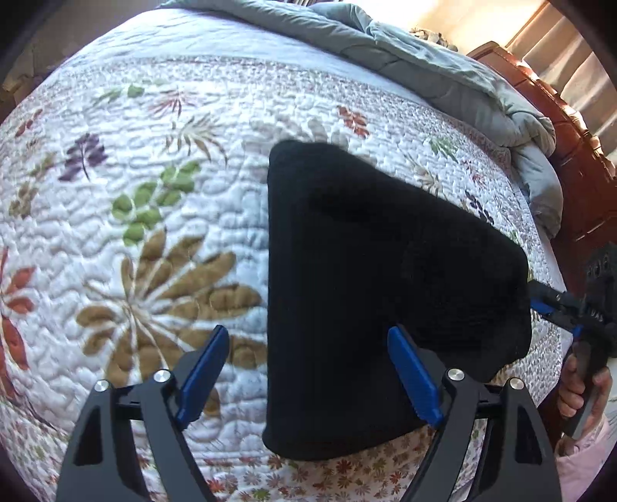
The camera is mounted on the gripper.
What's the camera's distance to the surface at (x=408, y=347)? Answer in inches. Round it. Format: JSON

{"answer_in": 3}

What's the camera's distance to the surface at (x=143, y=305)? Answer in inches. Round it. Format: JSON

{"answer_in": 5}

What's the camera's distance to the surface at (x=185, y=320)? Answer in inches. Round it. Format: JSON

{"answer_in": 6}

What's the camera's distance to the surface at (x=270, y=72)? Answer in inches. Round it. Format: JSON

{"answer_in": 14}

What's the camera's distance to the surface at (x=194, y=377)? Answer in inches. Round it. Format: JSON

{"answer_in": 3}

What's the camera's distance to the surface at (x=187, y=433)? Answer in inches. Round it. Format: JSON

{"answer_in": 5}

